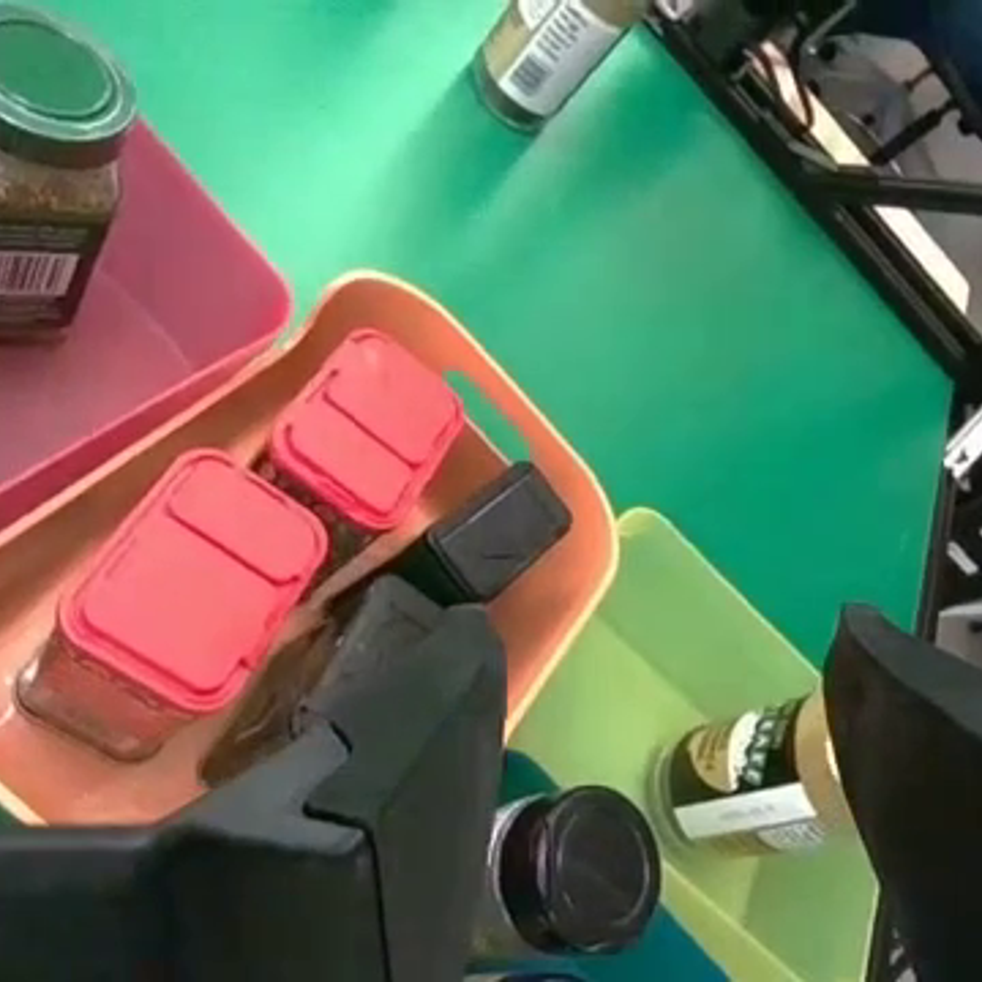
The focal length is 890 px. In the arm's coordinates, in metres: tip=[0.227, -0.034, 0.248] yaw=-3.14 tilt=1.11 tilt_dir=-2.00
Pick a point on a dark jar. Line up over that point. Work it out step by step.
Dark jar: at (23, 99)
Where the gripper would land: (109, 906)
Gap right in the picture ≈ -0.101 m
Gap up in the picture ≈ 0.163 m
Picture right, in the arm's axes = (cos(yaw), sin(yaw)) = (cos(-3.14), sin(-3.14)) = (-1.000, -0.002)
Picture up, in the arm's axes = (-sin(yaw), cos(yaw)) = (0.002, -1.000)
Move = gap right × picture right + gap up × picture up = -0.101 × (-1.000, -0.002) + 0.163 × (0.002, -1.000) = (0.101, -0.163) m
New position = tip + move = (0.227, -0.034) + (0.101, -0.163) = (0.328, -0.197) m
Distance to move = √(0.101² + (-0.163)²) = 0.192 m
Lined up before the move (within 0.02 m)? 0.192 ≥ 0.02, so no
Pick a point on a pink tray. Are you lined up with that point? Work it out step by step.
Pink tray: at (17, 418)
Where the gripper would land: (109, 906)
Gap right in the picture ≈ -0.072 m
Gap up in the picture ≈ 0.142 m
Picture right, in the arm's axes = (cos(yaw), sin(yaw)) = (cos(-3.14), sin(-3.14)) = (-1.000, -0.002)
Picture up, in the arm's axes = (-sin(yaw), cos(yaw)) = (0.002, -1.000)
Move = gap right × picture right + gap up × picture up = -0.072 × (-1.000, -0.002) + 0.142 × (0.002, -1.000) = (0.072, -0.142) m
New position = tip + move = (0.227, -0.034) + (0.072, -0.142) = (0.299, -0.176) m
Distance to move = √(0.072² + (-0.142)²) = 0.159 m
Lined up (within 0.02 m)? 0.159 ≥ 0.02, so no
